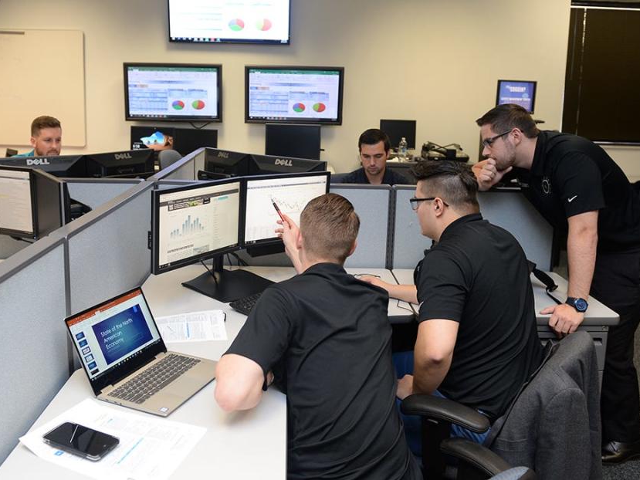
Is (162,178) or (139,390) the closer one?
(139,390)

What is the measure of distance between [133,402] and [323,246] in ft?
1.93

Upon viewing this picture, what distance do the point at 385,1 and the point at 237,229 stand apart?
3708 millimetres

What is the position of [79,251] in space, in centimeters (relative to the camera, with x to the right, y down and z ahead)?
(-65, 3, 174)

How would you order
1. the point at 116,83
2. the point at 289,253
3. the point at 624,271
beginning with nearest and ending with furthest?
the point at 289,253, the point at 624,271, the point at 116,83

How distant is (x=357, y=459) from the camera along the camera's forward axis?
1.39m

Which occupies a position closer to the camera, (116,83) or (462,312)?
(462,312)

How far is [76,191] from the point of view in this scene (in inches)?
104

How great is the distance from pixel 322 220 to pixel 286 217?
1.69ft

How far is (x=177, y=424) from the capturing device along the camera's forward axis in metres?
1.45

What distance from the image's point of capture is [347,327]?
144 cm

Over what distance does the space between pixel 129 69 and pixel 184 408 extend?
4455mm

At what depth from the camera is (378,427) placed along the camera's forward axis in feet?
4.63

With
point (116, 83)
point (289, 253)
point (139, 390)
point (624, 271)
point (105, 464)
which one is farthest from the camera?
point (116, 83)

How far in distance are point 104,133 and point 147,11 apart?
1088 mm

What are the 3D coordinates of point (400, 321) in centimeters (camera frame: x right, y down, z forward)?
(28, 28, 224)

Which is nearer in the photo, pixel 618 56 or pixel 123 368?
pixel 123 368

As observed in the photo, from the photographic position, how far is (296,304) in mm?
1420

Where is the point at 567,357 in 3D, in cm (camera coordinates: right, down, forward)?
(60, 29, 159)

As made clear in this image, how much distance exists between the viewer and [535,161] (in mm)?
2470

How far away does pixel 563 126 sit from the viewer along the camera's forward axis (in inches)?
244

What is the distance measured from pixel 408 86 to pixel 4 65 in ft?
11.2

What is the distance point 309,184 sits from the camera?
2.60 meters
